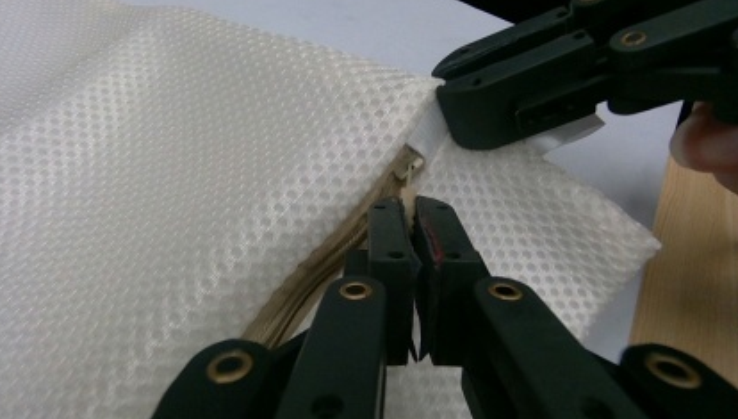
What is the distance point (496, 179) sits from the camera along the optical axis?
0.465 feet

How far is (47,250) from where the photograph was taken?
0.474 ft

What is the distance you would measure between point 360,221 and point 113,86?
150mm

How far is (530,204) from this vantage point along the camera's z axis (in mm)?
143

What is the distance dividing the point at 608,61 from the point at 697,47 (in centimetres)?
2.0

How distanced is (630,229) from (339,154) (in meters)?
0.110

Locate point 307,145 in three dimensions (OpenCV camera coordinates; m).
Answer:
(-0.020, -0.021, 0.129)

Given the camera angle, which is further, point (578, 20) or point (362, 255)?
point (578, 20)

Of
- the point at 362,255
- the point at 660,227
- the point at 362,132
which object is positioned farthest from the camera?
the point at 660,227

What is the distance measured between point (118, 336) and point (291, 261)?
0.206ft

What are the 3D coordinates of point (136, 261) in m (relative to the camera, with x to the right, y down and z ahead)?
(-0.082, 0.018, 0.135)

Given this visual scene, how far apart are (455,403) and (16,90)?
234 millimetres

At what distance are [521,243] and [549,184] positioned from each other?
2.9 cm

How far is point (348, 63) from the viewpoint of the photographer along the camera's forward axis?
13.5 centimetres

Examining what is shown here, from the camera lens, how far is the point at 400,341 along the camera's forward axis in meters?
0.075

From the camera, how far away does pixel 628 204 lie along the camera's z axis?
0.206m

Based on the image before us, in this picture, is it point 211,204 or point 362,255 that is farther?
point 211,204

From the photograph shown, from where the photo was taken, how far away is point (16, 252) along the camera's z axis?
14.4 centimetres

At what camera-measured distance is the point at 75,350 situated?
0.121 m

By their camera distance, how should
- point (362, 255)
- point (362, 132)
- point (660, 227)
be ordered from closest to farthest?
point (362, 255)
point (362, 132)
point (660, 227)

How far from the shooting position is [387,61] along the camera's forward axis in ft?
0.814

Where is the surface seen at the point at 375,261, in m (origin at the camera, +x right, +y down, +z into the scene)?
(0.001, 0.010, 0.074)

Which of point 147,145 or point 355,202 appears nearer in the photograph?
point 355,202
